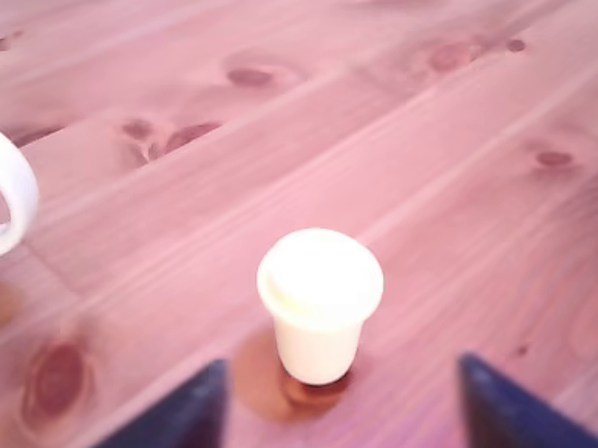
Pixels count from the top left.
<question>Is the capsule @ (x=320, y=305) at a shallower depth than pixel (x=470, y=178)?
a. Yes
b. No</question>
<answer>a.</answer>
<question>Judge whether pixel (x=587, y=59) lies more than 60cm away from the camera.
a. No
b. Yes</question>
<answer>a.</answer>
